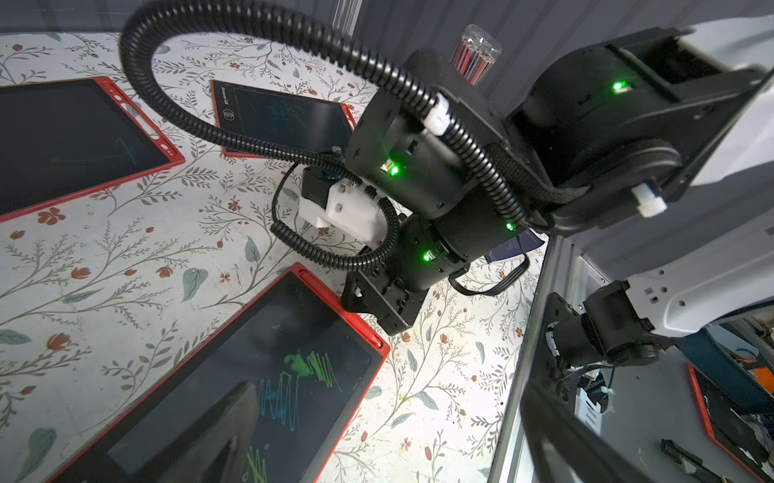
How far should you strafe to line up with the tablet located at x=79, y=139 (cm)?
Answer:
Left: 31.4 cm
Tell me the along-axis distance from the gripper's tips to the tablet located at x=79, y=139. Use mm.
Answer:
228 mm
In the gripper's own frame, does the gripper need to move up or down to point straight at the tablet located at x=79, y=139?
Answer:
Up
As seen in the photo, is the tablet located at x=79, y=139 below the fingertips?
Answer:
No
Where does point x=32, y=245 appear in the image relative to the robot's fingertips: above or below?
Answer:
Above
